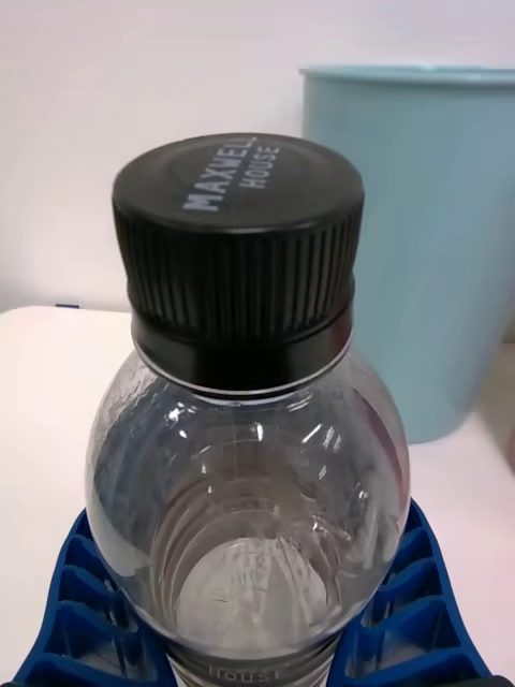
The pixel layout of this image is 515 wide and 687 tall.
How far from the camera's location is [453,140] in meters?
0.183

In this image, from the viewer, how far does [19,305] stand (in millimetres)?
460

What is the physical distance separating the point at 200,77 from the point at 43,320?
0.902ft

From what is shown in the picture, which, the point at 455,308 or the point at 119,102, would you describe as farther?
the point at 119,102

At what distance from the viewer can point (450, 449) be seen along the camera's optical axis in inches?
11.83

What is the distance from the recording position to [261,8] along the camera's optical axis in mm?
293

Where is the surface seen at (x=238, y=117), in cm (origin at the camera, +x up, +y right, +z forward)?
(18.1, -1.4, 33.3)

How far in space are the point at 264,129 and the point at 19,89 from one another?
20.4 cm

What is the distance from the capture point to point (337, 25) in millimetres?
292

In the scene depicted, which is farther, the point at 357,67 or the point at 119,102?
the point at 119,102

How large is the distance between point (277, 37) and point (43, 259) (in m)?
0.296

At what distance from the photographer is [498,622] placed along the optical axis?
8.03 inches

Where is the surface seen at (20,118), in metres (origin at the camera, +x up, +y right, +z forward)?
(0.193, -0.200, 0.355)

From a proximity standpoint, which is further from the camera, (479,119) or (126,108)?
(126,108)

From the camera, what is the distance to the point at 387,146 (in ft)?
0.638

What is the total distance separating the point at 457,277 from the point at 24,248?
399mm

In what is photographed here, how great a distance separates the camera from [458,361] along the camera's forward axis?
259 millimetres

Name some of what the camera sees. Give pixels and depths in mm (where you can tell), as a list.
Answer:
- blue bin (428, 246): 213 mm
- bottle (246, 505)
